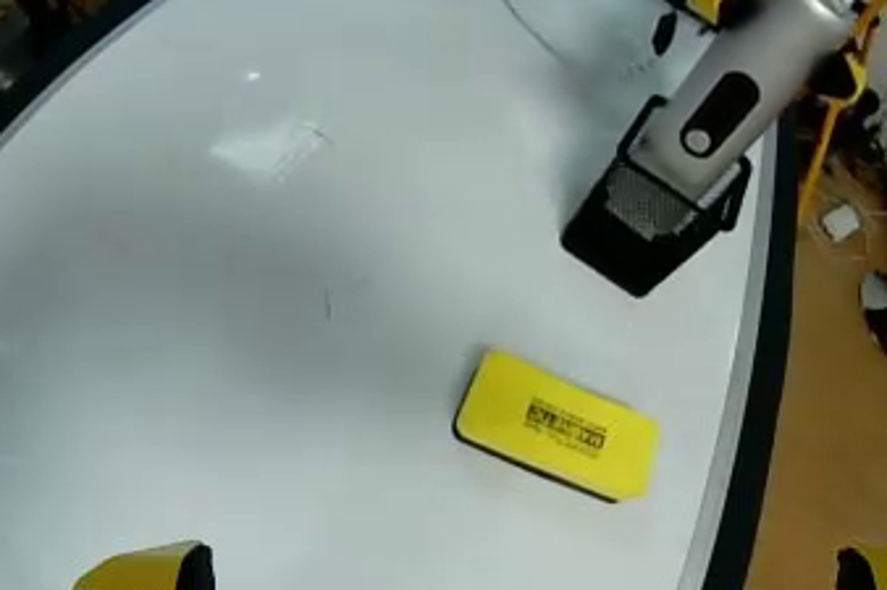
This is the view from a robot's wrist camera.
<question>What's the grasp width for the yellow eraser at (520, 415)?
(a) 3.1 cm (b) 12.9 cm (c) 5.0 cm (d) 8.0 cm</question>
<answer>c</answer>
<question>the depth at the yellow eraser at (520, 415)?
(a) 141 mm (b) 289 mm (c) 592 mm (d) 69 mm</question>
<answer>b</answer>
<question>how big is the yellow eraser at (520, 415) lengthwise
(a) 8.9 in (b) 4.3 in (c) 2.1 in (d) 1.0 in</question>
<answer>b</answer>
